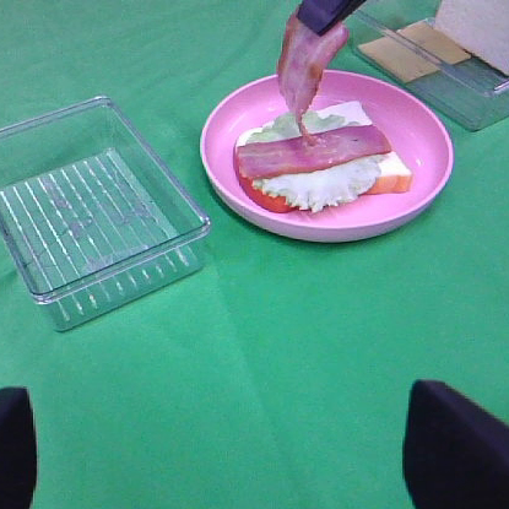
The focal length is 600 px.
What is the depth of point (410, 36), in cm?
66.8
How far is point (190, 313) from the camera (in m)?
0.439
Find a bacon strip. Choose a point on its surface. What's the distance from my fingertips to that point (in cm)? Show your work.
Where the fingertips would meet: at (216, 426), depth ≈ 12.1 cm
Bacon strip: at (332, 147), depth ≈ 50.4 cm
Ahead = object depth - fingertip depth = 50.4 - 12.1 = 38.3 cm
Right of the fingertips ≈ 9.6 cm
Down from the fingertips ≈ -13.1 cm
Distance = √(ahead² + right² + down²) = √(38.3² + 9.6² + (-13.1)²) = 41.6 cm
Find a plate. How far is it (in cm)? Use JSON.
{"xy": [417, 134], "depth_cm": 53.8}
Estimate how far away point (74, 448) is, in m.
0.375
